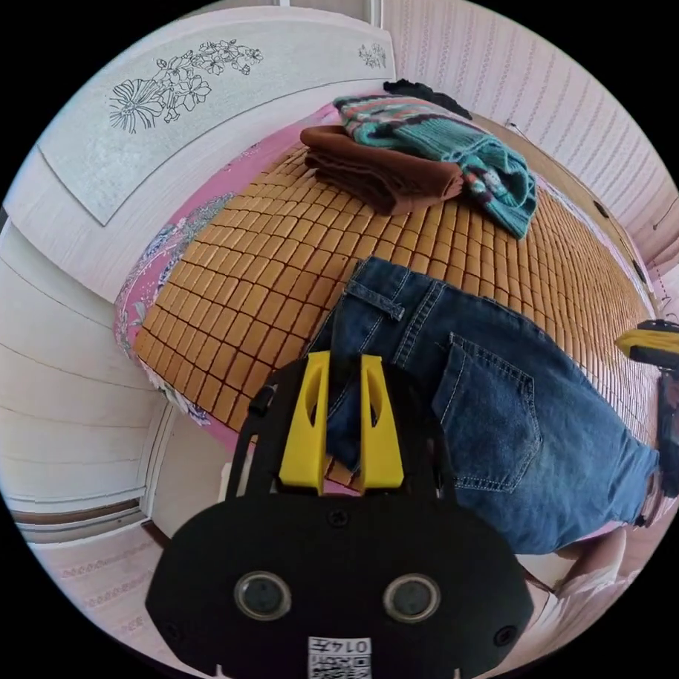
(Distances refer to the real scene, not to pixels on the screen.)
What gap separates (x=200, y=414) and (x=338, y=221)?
31.8 centimetres

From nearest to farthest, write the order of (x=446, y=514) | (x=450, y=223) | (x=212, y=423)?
(x=446, y=514), (x=212, y=423), (x=450, y=223)

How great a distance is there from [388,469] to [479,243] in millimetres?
349

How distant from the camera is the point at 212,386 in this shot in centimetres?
21.2

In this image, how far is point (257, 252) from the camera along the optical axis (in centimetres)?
26.6

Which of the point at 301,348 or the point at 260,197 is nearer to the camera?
the point at 301,348

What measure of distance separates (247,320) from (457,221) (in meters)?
0.35

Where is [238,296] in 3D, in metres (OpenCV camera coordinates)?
(-0.128, -0.056, 0.246)

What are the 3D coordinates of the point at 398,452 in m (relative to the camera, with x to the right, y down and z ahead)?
(0.021, 0.040, 0.066)

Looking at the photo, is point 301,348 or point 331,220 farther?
point 331,220

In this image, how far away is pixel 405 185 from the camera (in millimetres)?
230

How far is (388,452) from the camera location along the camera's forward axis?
0.07m

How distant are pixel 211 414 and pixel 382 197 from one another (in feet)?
1.19

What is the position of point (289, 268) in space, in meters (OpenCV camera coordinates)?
(-0.064, -0.090, 0.255)

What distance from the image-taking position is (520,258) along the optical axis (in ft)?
0.84

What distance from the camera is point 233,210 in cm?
30.5

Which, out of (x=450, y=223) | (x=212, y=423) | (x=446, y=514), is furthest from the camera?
(x=450, y=223)

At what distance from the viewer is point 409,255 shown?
254mm

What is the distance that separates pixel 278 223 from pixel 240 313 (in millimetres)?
152

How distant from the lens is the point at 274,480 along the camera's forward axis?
0.187 ft

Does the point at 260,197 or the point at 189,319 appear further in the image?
the point at 260,197

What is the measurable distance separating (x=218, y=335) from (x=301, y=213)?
0.701 feet

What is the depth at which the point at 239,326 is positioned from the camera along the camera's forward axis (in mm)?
233
